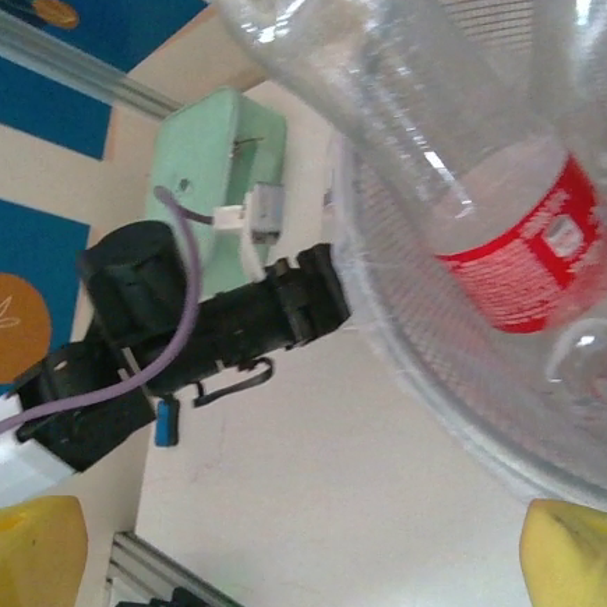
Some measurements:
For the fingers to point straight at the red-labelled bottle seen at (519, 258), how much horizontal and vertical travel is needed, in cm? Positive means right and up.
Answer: (7.4, 1.0)
